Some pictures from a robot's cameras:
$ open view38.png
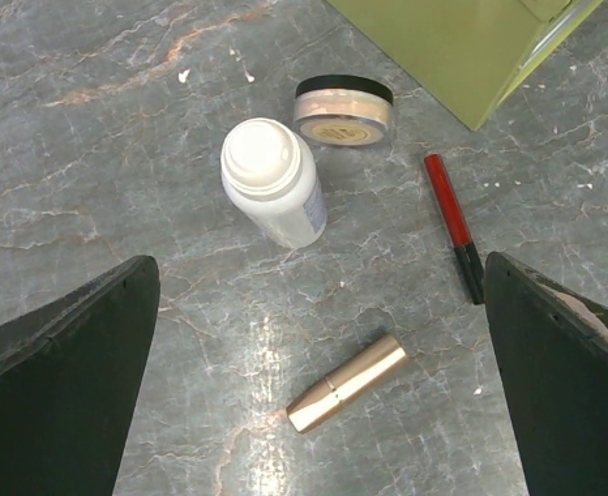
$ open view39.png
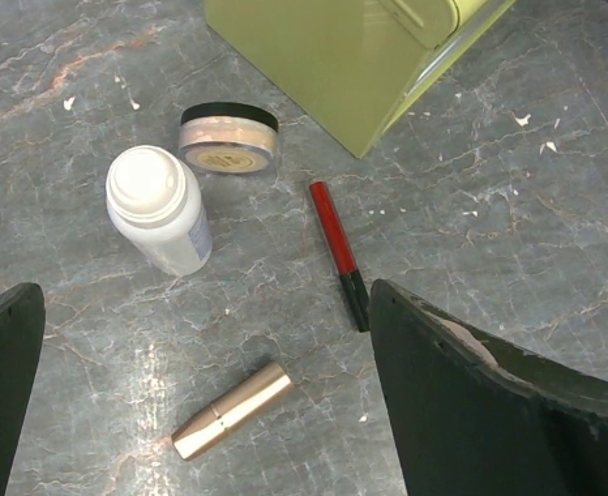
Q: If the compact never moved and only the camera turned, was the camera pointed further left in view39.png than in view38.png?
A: No
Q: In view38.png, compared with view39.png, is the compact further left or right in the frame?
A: Right
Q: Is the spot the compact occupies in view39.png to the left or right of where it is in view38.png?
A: Left
